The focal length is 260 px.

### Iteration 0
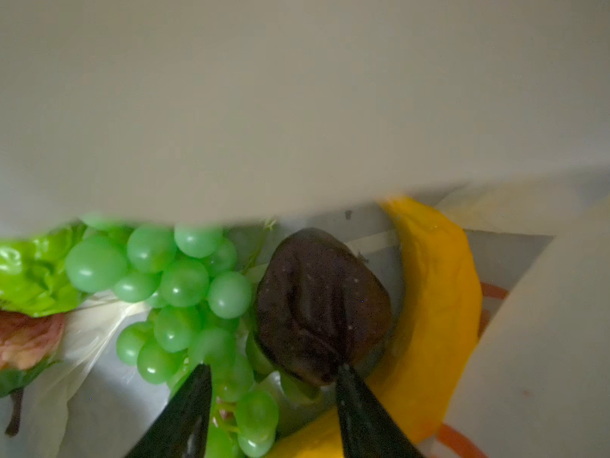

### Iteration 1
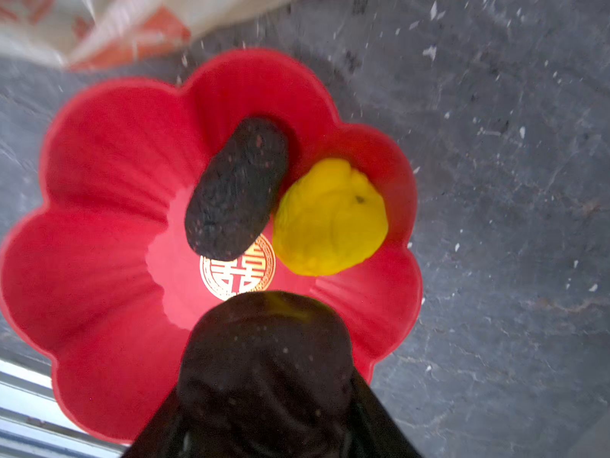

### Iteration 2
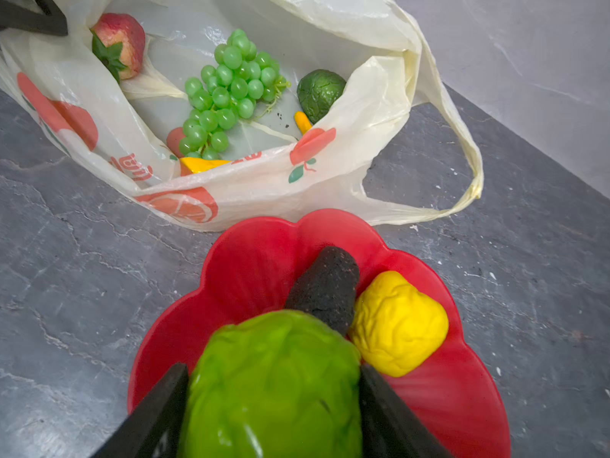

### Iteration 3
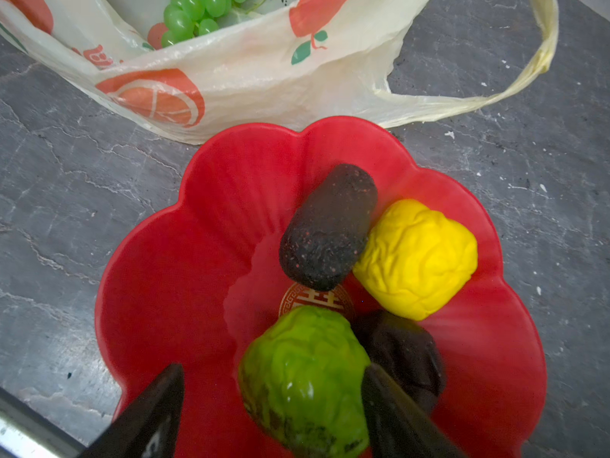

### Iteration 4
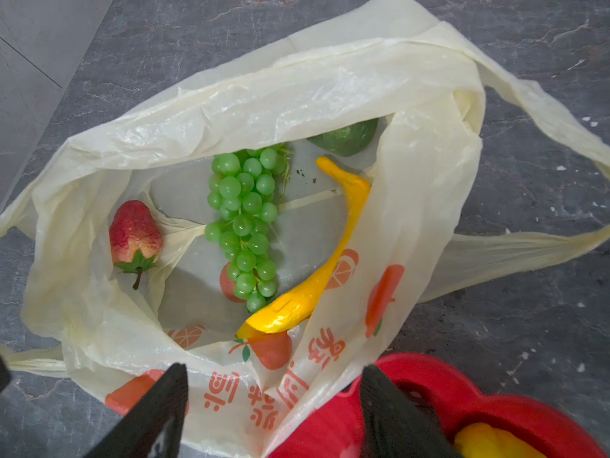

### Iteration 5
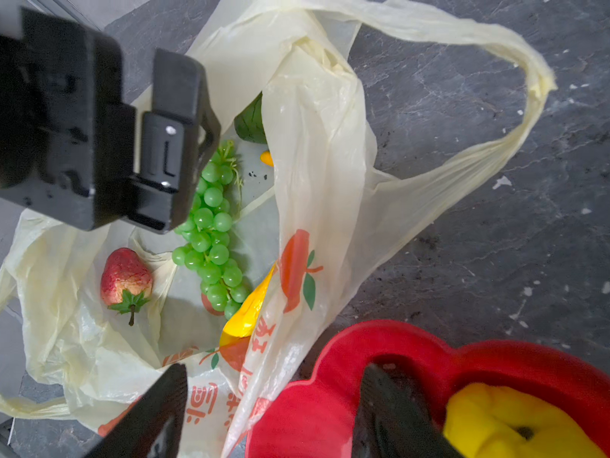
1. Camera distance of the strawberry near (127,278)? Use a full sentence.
The distance from the camera to the strawberry near (127,278) is 26.3 cm.
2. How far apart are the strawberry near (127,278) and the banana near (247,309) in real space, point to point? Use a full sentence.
Measured in 3D, the distance from the strawberry near (127,278) to the banana near (247,309) is 15.1 cm.
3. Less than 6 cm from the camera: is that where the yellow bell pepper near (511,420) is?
no
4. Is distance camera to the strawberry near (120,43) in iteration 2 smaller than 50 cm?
yes
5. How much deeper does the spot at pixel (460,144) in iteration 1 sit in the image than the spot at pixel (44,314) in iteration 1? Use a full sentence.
The additional distance from the camera to the spot at pixel (460,144) in iteration 1, beyond the spot at pixel (44,314) in iteration 1, is 9.8 cm.
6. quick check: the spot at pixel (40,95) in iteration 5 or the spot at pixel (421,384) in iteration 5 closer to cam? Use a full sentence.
Of the spot at pixel (40,95) in iteration 5 and the spot at pixel (421,384) in iteration 5, the lower depth value goes to the spot at pixel (40,95) in iteration 5.
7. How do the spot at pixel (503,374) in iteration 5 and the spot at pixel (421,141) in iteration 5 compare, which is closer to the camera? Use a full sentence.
Checking the spot at pixel (503,374) in iteration 5 against the spot at pixel (421,141) in iteration 5, the one with less depth is the spot at pixel (503,374) in iteration 5.
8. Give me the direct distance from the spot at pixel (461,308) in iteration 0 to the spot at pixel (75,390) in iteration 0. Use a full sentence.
In the real scene, the spot at pixel (461,308) in iteration 0 and the spot at pixel (75,390) in iteration 0 are separated by 21.1 cm, point to point.
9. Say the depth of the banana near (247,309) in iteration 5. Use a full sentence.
From the look of it, the banana near (247,309) in iteration 5 is 22.3 cm from the camera.
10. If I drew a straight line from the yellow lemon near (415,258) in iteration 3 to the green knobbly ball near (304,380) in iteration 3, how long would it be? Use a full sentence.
The distance separating the yellow lemon near (415,258) in iteration 3 and the green knobbly ball near (304,380) in iteration 3 is roughly 8.8 cm.
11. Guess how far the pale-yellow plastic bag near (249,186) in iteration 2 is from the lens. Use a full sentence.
Relative to the camera, the pale-yellow plastic bag near (249,186) in iteration 2 sits at a depth of 17.9 cm.
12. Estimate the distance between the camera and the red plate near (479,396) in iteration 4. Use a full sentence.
The range from the camera to the red plate near (479,396) in iteration 4 is 18.4 cm.
